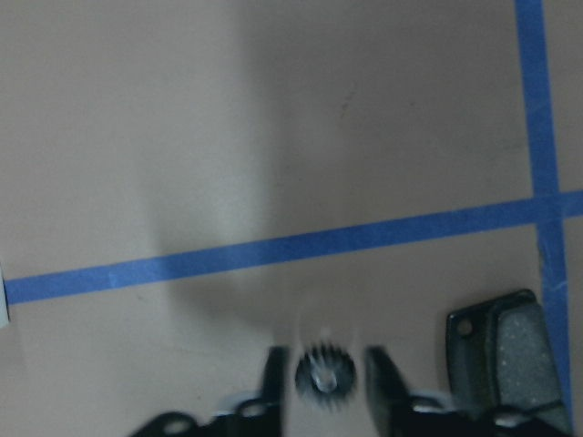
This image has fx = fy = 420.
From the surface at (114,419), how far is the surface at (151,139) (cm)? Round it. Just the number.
12
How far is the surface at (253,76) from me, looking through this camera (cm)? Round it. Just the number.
15
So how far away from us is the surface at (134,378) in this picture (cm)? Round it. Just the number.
17
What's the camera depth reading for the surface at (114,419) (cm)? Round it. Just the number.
18
